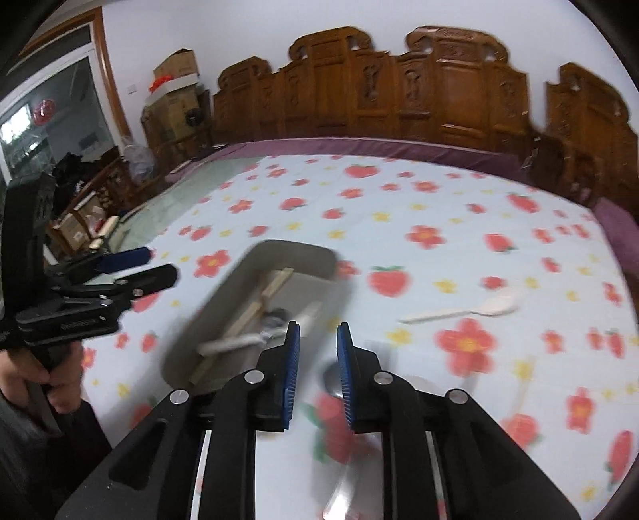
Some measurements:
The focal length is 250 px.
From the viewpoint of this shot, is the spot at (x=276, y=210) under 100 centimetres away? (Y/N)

Y.

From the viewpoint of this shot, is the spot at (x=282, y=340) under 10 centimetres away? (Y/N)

N.

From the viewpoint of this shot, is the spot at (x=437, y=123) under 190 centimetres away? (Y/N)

Y.

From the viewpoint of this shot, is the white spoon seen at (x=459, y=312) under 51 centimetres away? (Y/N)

Y.

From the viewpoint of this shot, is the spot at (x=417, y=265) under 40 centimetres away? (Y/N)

Y.

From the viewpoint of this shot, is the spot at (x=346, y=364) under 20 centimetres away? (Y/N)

Y.

